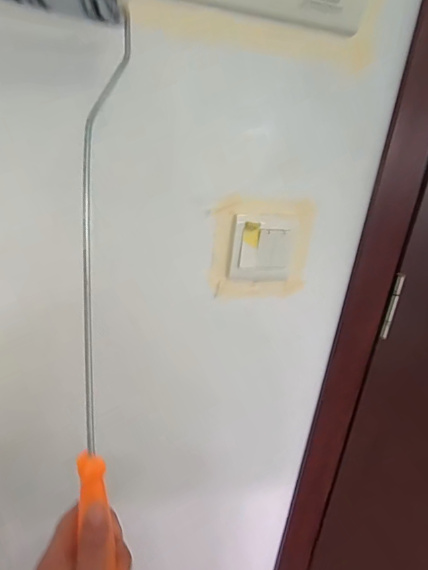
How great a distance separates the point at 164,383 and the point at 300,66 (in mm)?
488

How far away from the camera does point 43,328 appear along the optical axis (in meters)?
0.51

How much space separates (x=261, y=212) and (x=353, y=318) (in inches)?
10.29

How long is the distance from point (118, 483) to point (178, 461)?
10.8 cm

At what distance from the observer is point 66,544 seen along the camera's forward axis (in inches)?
11.93

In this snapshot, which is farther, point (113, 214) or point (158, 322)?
point (158, 322)

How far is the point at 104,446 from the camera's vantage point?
66.1 centimetres

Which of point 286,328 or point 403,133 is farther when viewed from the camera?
point 286,328

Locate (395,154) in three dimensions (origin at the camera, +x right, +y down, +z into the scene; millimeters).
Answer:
(238, -171, 533)

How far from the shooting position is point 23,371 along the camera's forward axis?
1.671 feet

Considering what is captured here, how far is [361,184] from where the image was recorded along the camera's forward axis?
54.2cm

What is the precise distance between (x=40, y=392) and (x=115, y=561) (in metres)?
0.26

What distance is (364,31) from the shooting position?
46.0cm

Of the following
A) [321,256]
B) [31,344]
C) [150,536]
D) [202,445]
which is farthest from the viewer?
[150,536]

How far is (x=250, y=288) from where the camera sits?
56.3 centimetres

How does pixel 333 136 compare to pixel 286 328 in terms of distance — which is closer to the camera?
pixel 333 136

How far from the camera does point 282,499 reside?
792 mm

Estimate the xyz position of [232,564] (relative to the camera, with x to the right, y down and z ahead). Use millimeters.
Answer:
(39, 584, 851)

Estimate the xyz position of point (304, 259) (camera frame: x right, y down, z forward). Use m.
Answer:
(0.124, -0.034, 0.557)

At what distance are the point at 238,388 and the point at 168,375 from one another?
12.0 cm

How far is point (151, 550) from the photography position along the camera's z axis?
31.81 inches

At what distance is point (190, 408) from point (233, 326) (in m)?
0.16

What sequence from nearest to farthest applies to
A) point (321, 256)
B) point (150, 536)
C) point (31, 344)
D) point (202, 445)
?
1. point (31, 344)
2. point (321, 256)
3. point (202, 445)
4. point (150, 536)
